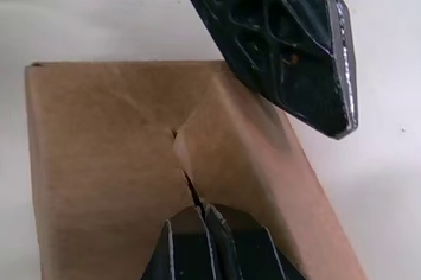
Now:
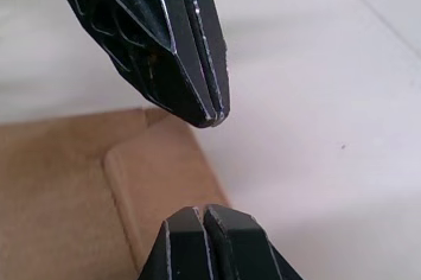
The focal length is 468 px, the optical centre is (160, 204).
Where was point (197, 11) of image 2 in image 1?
moved
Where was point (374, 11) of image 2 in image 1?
out of view
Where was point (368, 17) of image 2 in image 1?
out of view
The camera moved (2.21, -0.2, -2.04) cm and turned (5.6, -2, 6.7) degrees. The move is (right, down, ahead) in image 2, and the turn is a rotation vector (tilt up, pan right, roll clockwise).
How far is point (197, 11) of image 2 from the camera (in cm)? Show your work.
Same point in image 1: it moved, so can't triangulate
Depth by eye ≈ 11.0 cm
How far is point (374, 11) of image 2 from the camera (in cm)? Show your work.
Same point in image 1: out of view, so can't triangulate
Depth by eye ≈ 29.5 cm
